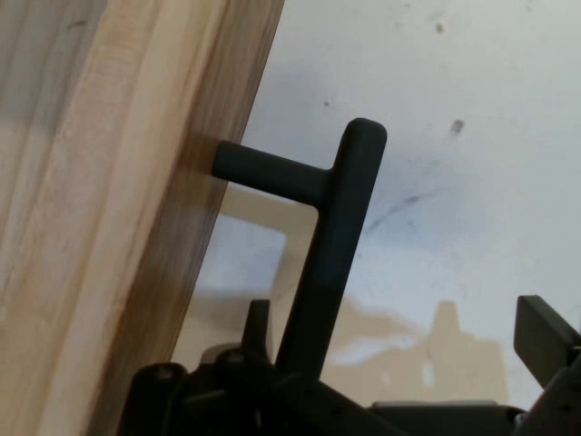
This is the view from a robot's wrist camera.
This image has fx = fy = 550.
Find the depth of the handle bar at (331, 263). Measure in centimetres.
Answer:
16.5 cm
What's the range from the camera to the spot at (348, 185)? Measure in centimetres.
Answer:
16.6 cm
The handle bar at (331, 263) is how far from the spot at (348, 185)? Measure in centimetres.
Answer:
2.4 cm
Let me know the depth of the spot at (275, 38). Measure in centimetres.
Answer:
26.8 cm
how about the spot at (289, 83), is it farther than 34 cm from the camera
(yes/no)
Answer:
No
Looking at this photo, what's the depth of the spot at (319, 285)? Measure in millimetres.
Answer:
164 mm
